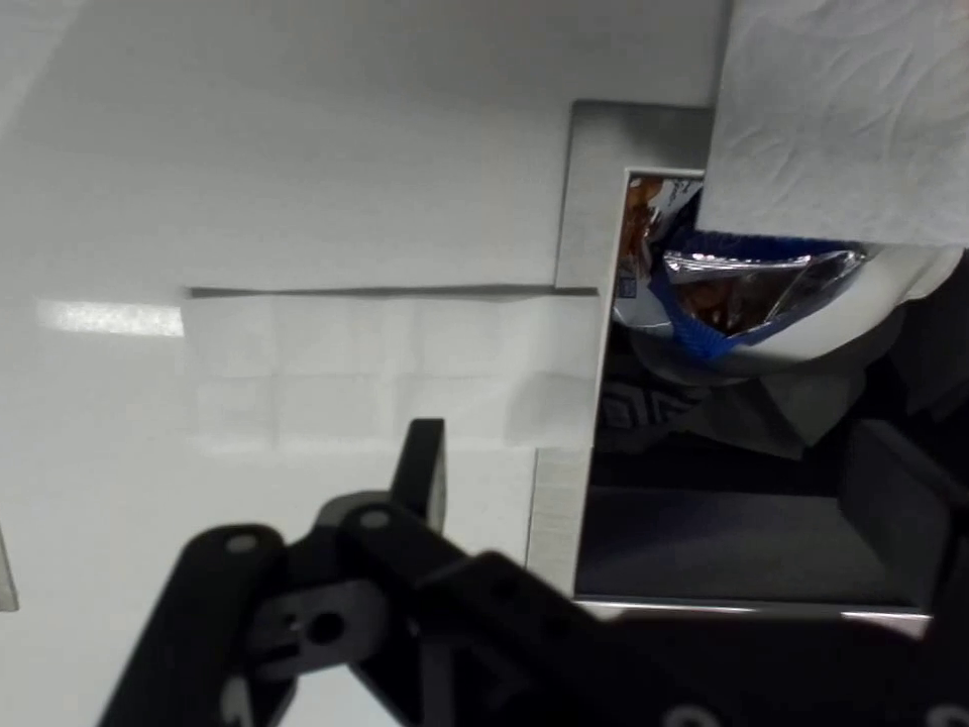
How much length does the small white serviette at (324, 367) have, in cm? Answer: 12.7
